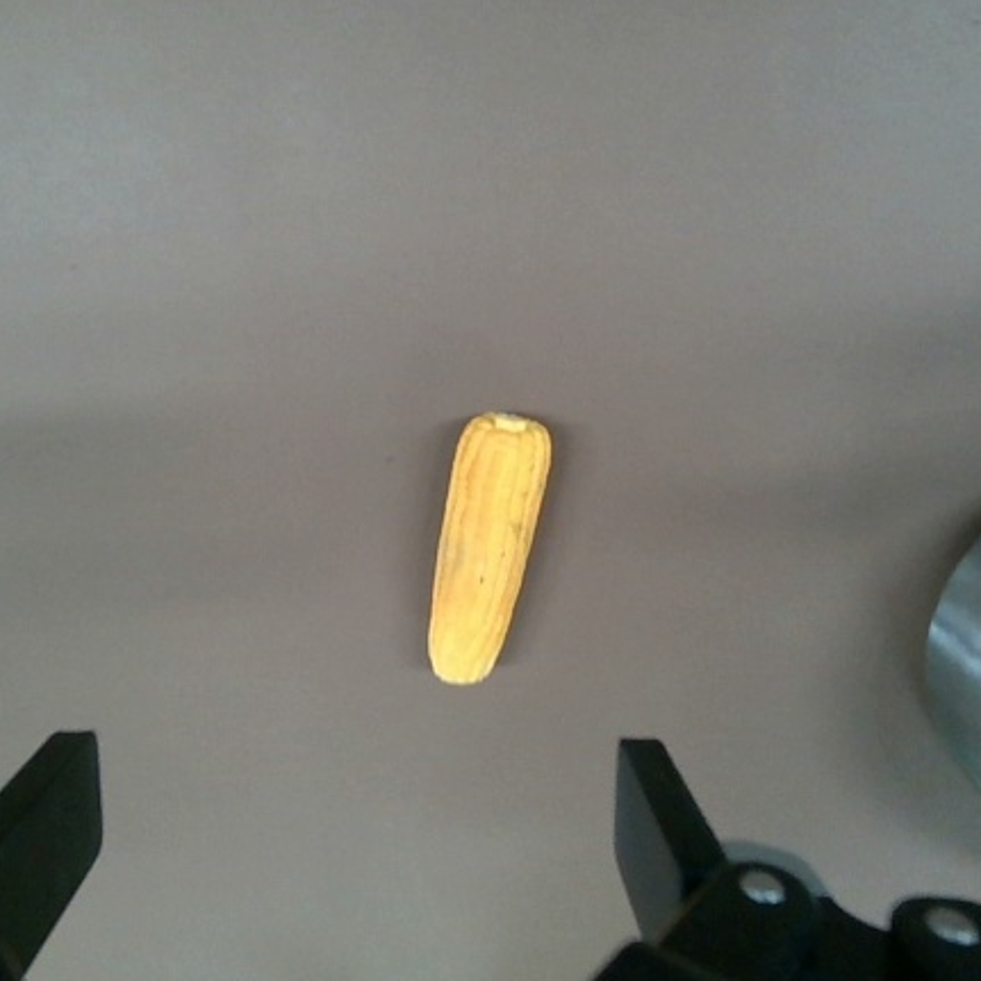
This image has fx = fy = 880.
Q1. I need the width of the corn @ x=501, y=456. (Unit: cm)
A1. 4.8

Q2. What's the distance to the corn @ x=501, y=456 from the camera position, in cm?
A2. 45.2

